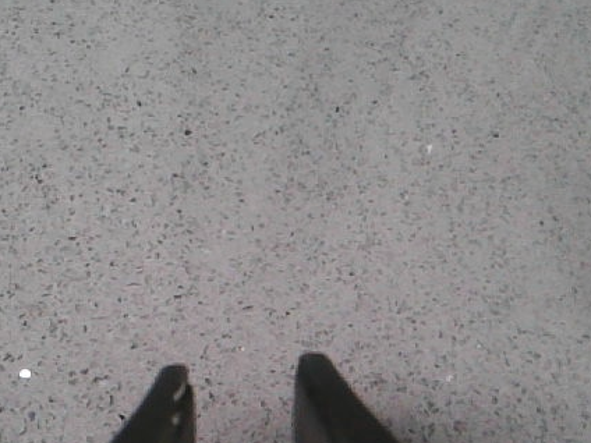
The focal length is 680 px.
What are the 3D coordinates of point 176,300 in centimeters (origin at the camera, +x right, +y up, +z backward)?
(-4.6, -3.1, -26.5)

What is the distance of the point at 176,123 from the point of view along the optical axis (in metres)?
0.31

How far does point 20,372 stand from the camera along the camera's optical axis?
239mm

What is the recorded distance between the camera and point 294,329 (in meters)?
0.27

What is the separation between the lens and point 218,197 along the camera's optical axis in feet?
0.96

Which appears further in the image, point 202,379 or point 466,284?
point 466,284

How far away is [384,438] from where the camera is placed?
87 millimetres

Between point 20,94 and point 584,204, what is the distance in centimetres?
26.0

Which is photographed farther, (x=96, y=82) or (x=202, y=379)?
(x=96, y=82)

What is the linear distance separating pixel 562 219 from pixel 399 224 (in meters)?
0.08

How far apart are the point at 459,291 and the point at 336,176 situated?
0.07 meters

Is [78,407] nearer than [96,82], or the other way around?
[78,407]

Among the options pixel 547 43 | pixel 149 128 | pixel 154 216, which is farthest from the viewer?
pixel 547 43

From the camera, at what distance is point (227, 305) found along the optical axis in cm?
26.8

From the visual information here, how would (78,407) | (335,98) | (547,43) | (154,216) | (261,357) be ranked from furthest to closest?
(547,43) → (335,98) → (154,216) → (261,357) → (78,407)

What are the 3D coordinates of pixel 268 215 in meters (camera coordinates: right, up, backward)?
(-0.012, 0.003, -0.292)

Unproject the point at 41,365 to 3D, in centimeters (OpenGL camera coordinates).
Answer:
(-9.2, -5.2, -24.2)

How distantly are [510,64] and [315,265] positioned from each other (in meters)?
0.16

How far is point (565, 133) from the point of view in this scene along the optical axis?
347 mm

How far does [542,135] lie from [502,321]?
10.4 centimetres

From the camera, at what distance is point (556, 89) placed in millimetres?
361

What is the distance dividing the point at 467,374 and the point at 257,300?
0.09 meters

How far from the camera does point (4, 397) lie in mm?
234
